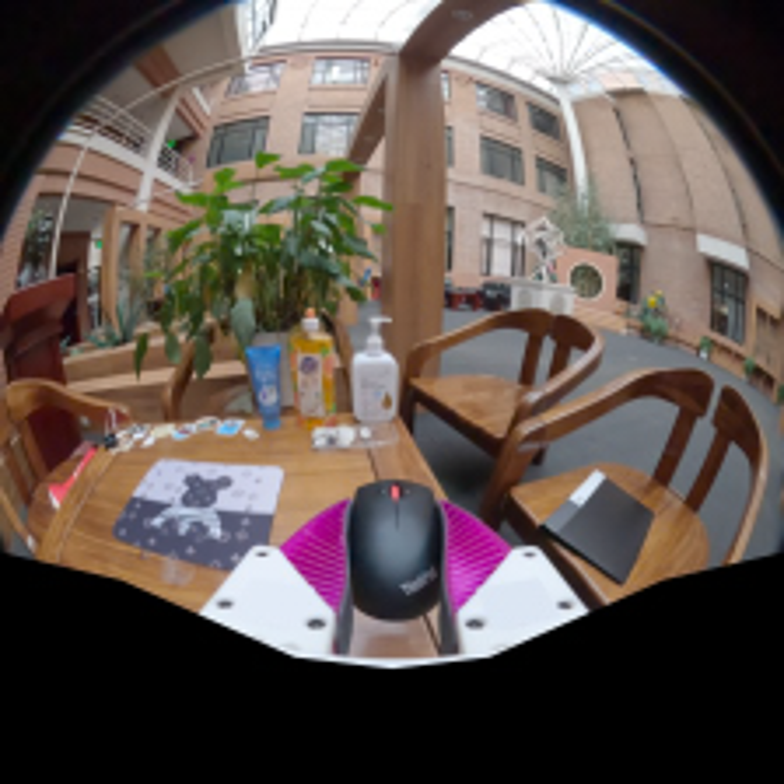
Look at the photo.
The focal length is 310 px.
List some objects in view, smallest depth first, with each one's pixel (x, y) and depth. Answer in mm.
gray bear mouse pad: [201, 512], 329 mm
black notebook: [600, 519], 501 mm
yellow liquid bottle: [313, 355], 524 mm
blue tube: [264, 362], 524 mm
white pump bottle: [376, 376], 567 mm
wooden chair: [484, 411], 1037 mm

